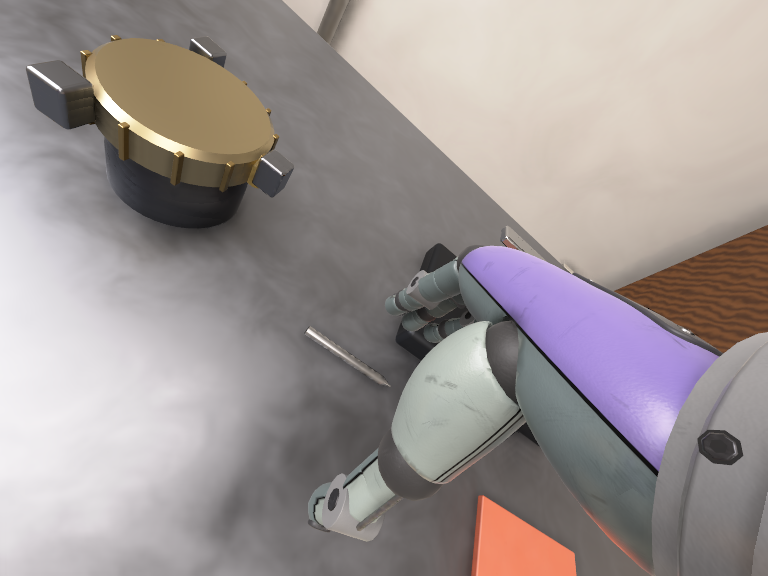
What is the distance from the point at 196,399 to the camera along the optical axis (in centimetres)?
23.3

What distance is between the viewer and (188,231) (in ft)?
0.95

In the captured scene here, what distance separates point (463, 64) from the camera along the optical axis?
1171 mm

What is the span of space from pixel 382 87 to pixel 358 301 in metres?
1.26

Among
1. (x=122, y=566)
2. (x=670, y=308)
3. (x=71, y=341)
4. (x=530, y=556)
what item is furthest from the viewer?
(x=670, y=308)

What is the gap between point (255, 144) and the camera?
0.26 metres

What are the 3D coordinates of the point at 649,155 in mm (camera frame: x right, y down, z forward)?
(992, -495, 1182)

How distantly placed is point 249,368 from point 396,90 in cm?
136.4

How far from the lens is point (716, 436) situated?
0.04 metres

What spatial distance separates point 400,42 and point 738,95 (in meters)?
1.12

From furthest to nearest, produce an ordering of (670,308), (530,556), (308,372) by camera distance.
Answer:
(670,308) → (530,556) → (308,372)

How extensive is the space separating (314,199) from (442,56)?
1.12 m

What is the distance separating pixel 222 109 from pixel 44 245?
0.16 metres

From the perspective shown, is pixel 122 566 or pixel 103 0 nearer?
pixel 122 566

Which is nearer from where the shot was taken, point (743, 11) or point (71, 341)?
point (71, 341)

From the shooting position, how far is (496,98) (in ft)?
3.97

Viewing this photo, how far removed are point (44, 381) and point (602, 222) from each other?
67.39 inches

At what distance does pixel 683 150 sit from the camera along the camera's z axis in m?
1.14

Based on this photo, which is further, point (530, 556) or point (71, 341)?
point (530, 556)

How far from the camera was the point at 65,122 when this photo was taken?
199mm

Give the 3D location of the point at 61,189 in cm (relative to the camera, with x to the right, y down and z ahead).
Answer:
(-25.2, -7.7, 24.7)

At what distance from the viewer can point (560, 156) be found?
1.27m

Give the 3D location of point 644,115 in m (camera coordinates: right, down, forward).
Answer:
(0.915, -0.606, 1.110)
